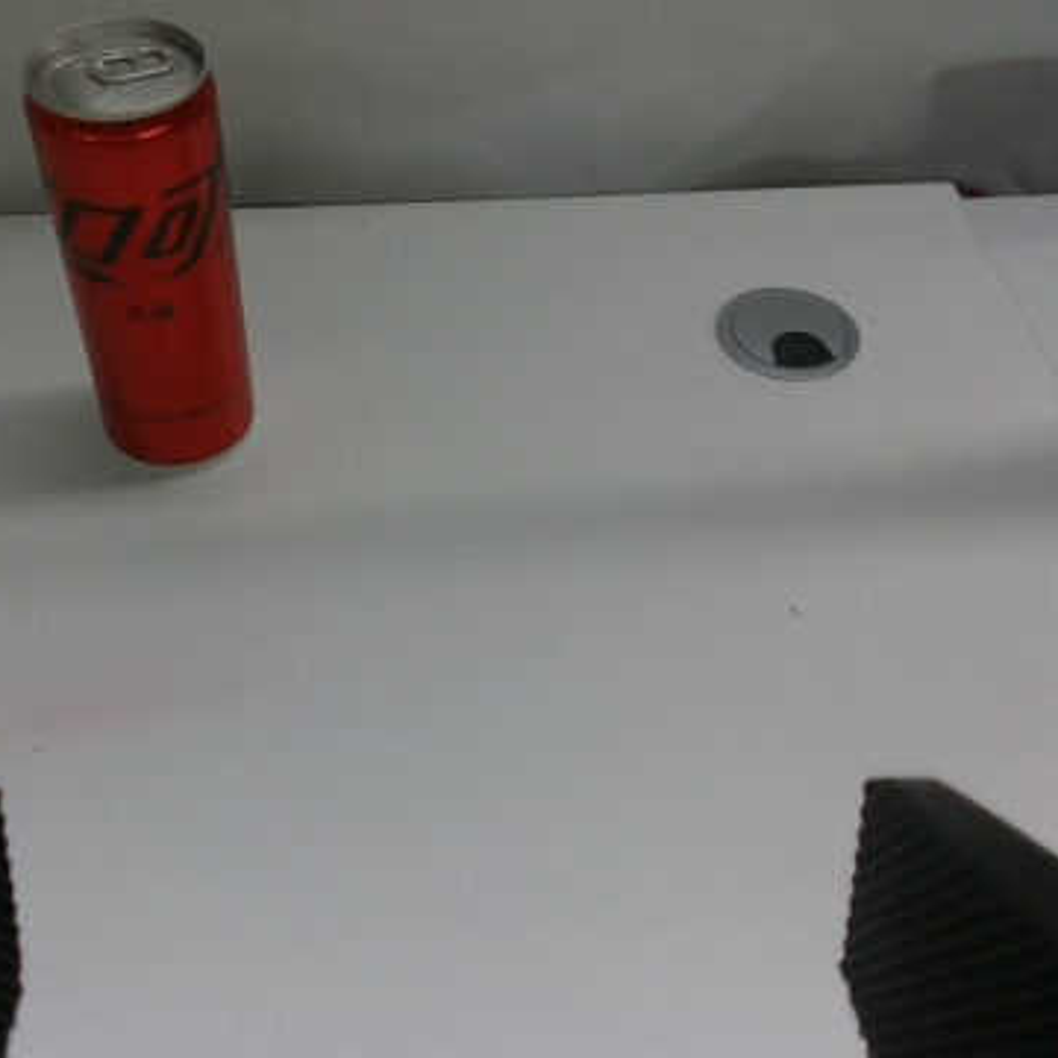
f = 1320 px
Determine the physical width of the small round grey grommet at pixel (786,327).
6cm.

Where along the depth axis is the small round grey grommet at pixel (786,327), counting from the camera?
54cm.

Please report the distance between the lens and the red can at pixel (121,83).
39cm.

